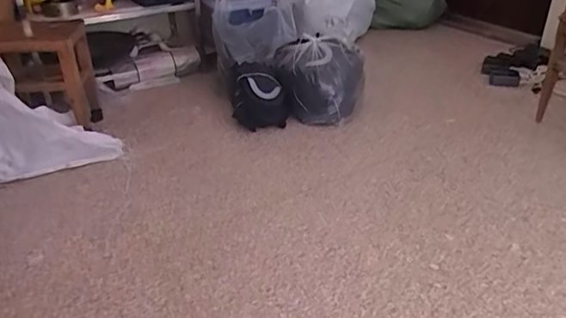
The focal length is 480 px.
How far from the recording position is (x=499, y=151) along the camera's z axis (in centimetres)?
160.6

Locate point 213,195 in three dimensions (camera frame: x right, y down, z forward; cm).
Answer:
(-19.4, 10.3, 135.2)

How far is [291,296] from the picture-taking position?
1.11m

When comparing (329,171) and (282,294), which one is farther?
(329,171)

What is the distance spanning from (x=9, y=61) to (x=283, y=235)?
991mm

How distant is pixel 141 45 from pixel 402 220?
1.19 meters

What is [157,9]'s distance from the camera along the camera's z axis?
161.3 cm

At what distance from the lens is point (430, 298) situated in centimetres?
110.3

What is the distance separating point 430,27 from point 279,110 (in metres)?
1.37

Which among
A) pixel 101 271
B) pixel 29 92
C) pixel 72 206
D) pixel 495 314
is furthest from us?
pixel 29 92

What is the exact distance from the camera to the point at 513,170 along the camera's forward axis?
151.4 cm

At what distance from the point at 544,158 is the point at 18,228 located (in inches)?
63.36

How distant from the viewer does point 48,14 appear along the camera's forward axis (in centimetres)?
147.2

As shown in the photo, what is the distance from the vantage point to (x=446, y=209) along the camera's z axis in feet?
4.43

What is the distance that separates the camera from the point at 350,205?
1358 millimetres

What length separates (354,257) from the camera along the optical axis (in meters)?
1.20

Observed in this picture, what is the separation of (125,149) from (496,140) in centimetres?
124.0

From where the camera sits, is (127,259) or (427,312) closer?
(427,312)

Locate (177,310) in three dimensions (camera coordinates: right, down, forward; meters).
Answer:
(-0.235, 0.338, 1.073)

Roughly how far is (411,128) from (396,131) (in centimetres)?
6.5

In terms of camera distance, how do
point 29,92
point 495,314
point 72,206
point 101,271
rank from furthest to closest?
point 29,92 > point 72,206 > point 101,271 > point 495,314

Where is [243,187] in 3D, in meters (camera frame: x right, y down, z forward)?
(-0.111, 0.082, 1.370)
